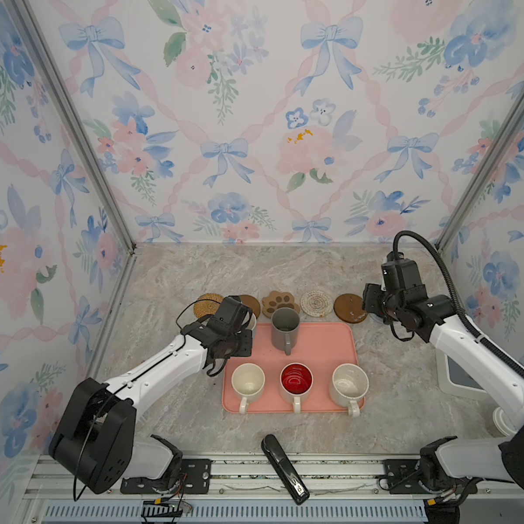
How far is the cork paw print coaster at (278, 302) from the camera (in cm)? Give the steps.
True size ≈ 11.0 cm
Endpoints: (262, 306), (295, 298)
Size in pixels = √((295 - 262)² + (306 - 298)²) = 34 px
Focal length ≈ 330 px
Distance from the camera = focal length × true size / size in pixels = 330 × 11.0 / 34 = 106.8 cm
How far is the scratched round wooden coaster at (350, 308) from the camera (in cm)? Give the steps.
True size ≈ 11.2 cm
Endpoints: (338, 295), (363, 320)
Size in pixels = √((363 - 338)² + (320 - 295)²) = 35 px
Distance from the camera = focal length × true size / size in pixels = 330 × 11.2 / 35 = 105.6 cm
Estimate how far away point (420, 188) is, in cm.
107.8
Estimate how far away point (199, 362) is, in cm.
58.7
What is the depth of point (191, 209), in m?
1.143
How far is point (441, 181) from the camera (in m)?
1.063
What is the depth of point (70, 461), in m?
0.429
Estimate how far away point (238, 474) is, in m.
0.772
